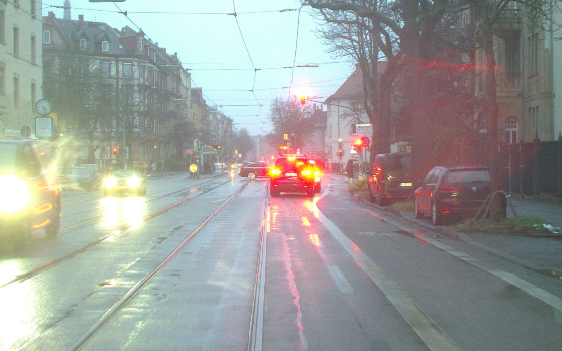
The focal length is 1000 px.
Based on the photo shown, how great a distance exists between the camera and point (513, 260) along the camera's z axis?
16.1 meters

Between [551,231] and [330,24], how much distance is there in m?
32.1

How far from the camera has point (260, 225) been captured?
896 inches

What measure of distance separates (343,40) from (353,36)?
70cm

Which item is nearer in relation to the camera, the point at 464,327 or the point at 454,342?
the point at 454,342

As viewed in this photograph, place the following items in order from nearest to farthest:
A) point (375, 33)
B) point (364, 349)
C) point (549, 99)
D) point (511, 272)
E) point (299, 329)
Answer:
point (364, 349), point (299, 329), point (511, 272), point (375, 33), point (549, 99)

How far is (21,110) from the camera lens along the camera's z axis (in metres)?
67.3

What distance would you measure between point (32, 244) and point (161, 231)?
3.72 m

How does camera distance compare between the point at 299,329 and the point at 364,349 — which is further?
the point at 299,329

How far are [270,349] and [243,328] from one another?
106 cm

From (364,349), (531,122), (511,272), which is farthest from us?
(531,122)

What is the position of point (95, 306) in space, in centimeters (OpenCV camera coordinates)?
(-190, 139, 1038)

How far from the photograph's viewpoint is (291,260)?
601 inches

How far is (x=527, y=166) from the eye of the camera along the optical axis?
118 feet

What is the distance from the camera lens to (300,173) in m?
42.7

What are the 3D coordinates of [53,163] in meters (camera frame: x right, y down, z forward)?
(-4.36, -0.17, 19.35)

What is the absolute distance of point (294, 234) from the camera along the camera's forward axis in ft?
67.1

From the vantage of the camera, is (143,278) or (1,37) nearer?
(143,278)

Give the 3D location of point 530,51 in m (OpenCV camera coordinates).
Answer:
(14.63, -7.00, 58.39)

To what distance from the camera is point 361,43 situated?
5175cm

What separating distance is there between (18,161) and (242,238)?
176 inches

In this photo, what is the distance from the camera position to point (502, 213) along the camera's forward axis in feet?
70.2

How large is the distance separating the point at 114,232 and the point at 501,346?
521 inches
